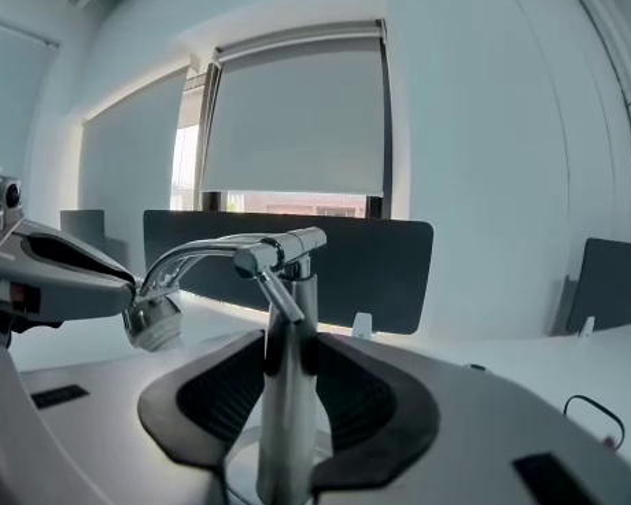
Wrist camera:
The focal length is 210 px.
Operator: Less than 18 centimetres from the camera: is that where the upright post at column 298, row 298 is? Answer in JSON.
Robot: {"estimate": true}
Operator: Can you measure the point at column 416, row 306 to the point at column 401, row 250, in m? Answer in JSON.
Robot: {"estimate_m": 0.123}
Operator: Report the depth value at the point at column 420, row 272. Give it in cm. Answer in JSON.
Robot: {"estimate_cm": 39.6}
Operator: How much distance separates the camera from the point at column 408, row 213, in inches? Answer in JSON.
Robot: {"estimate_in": 18.0}
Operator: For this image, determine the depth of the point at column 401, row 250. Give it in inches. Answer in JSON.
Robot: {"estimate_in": 15.7}
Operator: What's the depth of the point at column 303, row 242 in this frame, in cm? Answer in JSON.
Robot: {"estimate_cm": 10.0}
